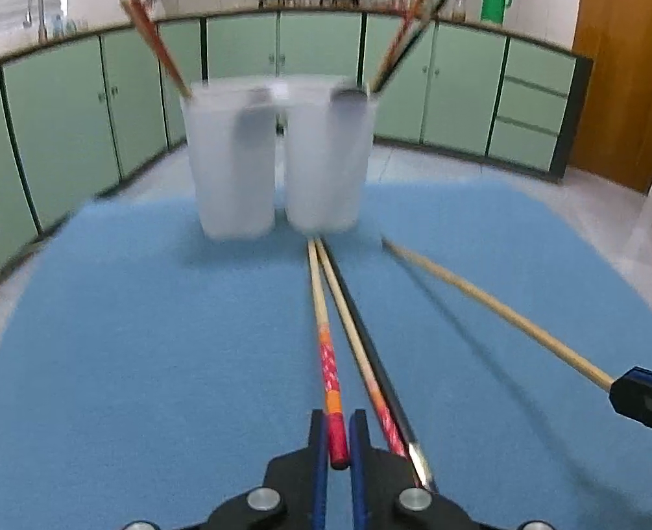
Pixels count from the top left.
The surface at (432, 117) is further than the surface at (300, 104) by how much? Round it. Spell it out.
one hundred seventy-five centimetres
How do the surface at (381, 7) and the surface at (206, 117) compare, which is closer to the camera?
the surface at (206, 117)
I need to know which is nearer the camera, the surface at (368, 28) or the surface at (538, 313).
the surface at (538, 313)
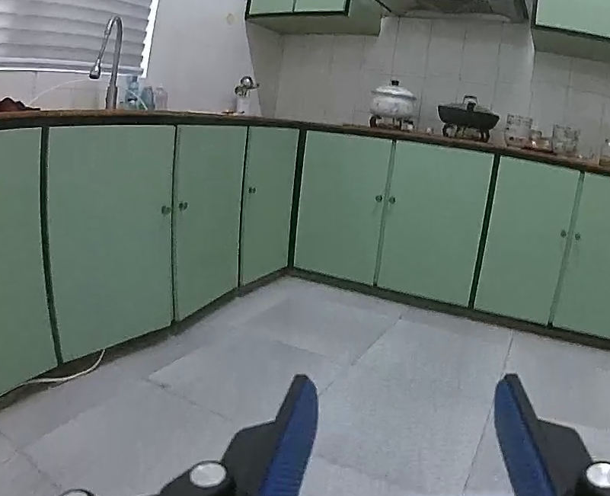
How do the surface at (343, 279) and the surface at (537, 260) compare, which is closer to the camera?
the surface at (537, 260)
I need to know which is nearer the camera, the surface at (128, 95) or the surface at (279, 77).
the surface at (128, 95)
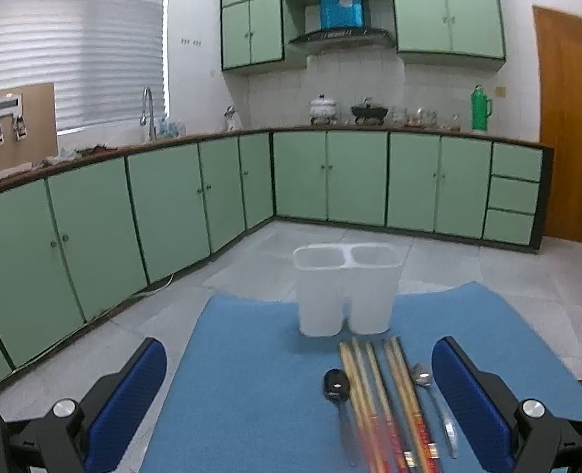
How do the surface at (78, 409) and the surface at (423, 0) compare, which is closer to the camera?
the surface at (78, 409)
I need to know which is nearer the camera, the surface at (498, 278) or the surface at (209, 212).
the surface at (498, 278)
